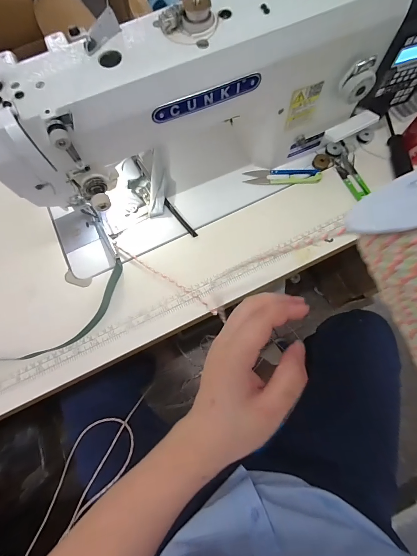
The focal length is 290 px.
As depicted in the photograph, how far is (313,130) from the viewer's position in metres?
0.413

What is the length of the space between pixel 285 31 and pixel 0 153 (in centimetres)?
28.4

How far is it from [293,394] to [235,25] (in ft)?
1.056

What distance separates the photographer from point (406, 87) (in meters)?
0.385

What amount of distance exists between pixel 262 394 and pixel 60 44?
0.355 metres

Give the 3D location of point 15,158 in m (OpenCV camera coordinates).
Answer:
(-0.180, -0.111, 0.265)

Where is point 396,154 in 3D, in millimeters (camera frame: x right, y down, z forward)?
(297, -197, 451)

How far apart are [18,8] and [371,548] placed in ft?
4.610

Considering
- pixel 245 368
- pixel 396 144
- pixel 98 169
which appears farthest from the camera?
pixel 396 144

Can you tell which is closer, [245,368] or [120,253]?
[245,368]

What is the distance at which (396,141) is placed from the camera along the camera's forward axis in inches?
17.81

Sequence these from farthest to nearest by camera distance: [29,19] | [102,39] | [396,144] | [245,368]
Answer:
[29,19] > [396,144] > [102,39] > [245,368]

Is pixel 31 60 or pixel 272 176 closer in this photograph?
pixel 31 60

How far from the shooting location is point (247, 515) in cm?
32.7

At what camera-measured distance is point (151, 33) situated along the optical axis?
0.257m

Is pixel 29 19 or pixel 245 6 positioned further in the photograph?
pixel 29 19

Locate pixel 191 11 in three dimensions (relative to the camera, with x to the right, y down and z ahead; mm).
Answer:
(-15, -235, 245)

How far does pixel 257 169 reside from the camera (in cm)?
46.3

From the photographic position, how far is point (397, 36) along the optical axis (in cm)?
31.2

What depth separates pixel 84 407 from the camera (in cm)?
64.5

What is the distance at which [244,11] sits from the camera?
25.9 centimetres

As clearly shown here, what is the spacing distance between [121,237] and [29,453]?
2.781 ft

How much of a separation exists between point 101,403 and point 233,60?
689mm
